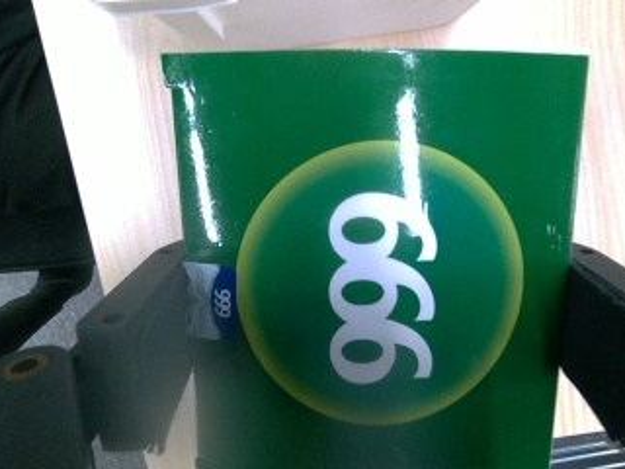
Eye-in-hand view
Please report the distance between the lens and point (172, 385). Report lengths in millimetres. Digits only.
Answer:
80
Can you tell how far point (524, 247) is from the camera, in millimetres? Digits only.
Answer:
77
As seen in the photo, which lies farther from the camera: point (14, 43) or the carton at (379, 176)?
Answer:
point (14, 43)
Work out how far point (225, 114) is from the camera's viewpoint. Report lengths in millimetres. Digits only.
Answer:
76
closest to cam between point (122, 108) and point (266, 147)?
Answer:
point (266, 147)
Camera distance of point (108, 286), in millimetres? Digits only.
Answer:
279
